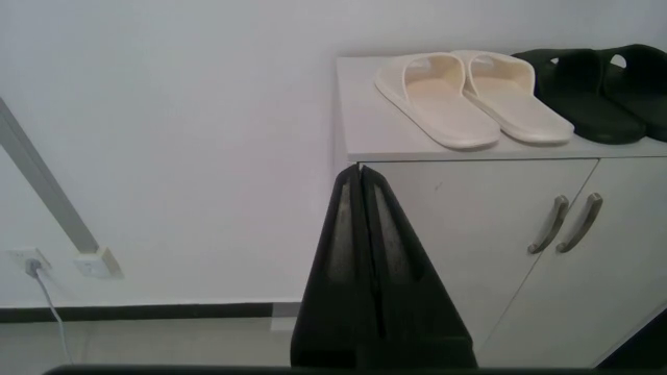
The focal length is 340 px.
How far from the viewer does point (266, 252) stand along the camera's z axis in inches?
35.14

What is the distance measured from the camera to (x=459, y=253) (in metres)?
0.47

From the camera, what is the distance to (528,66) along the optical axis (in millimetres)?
438

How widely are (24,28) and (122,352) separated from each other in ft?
2.86

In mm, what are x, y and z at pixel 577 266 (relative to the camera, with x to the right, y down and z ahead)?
(384, 113, 510)

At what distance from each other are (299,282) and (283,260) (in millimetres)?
92

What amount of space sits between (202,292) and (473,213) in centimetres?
83.7

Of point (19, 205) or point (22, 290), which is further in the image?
point (22, 290)

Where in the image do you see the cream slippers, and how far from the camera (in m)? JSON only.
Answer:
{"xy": [474, 94], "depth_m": 0.427}

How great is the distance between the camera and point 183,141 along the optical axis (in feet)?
2.23

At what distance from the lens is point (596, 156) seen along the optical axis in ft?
1.24

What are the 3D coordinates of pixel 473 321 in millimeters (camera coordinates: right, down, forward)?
(263, 234, 609)

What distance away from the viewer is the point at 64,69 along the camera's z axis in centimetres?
58.2

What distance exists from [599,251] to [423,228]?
0.29 metres

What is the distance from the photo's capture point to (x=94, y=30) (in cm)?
54.9

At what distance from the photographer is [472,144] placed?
0.35 m

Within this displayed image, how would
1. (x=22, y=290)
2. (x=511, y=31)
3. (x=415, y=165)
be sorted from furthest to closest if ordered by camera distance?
(x=22, y=290) → (x=511, y=31) → (x=415, y=165)

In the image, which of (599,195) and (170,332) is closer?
(599,195)
